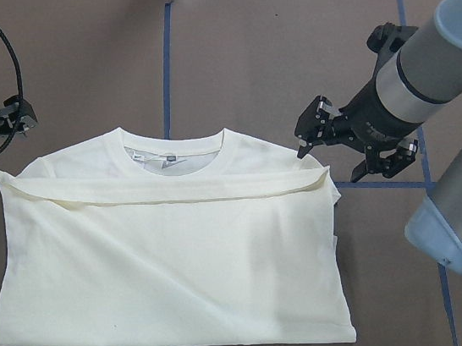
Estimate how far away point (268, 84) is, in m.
0.971
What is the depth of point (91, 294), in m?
0.820
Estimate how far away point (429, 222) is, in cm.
57.9
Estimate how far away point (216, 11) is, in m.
1.023
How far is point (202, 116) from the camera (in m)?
0.941
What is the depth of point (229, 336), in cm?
79.0
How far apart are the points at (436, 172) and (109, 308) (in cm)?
53.8
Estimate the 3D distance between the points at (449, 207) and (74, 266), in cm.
48.5
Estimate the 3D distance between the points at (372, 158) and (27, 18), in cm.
63.8
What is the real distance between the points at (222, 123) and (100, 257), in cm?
29.8
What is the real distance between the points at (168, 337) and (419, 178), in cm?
45.5
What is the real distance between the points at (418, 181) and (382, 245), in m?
0.125
